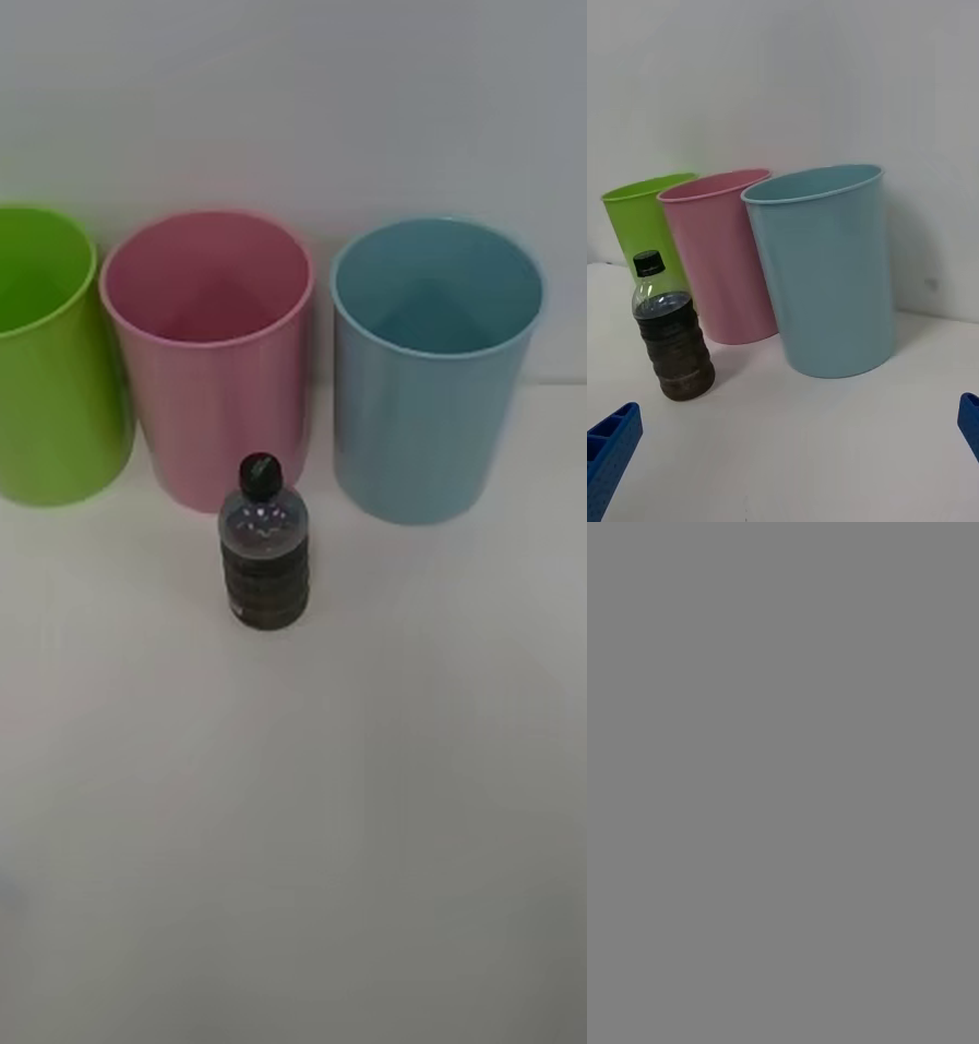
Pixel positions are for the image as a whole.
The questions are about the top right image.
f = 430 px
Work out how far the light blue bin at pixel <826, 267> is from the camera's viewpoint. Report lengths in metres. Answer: 0.450 m
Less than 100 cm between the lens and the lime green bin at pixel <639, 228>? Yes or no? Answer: yes
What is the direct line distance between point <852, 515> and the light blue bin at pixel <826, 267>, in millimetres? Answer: 233 mm
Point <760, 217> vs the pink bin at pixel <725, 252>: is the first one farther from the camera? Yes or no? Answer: no
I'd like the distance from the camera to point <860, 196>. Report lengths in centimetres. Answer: 43.3 cm
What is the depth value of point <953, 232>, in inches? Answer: 20.8 in
